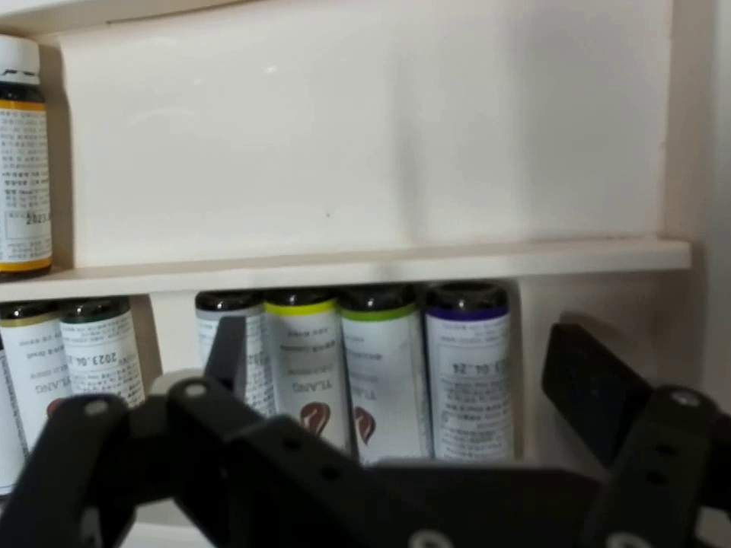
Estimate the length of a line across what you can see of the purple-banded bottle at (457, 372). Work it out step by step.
Real span ~ 2.3 cm
Endpoints: (429, 374), (510, 371)
Apparent span = sqrt((510 - 429)**2 + (374 - 371)**2) = 81 px
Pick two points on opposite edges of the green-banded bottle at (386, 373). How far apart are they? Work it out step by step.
Real span ~ 2.4 cm
Endpoints: (348, 377), (424, 370)
Apparent span = sqrt((424 - 348)**2 + (377 - 370)**2) = 76 px
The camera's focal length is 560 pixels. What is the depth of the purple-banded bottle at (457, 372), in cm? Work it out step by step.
Depth = focal length * real span / apparent span = 560 * 2.3 / 81 = 15.9 cm
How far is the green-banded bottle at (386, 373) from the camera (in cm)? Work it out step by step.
Depth = focal length * real span / apparent span = 560 * 2.4 / 76 = 17.7 cm
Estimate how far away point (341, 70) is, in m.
0.177
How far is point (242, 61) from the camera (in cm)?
18.4
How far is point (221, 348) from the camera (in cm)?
13.5
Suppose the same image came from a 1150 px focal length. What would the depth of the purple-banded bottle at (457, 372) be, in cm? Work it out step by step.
Depth = focal length * real span / apparent span = 1150 * 2.3 / 81 = 32.7 cm
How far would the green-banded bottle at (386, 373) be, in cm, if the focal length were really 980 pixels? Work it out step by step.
Depth = focal length * real span / apparent span = 980 * 2.4 / 76 = 30.9 cm
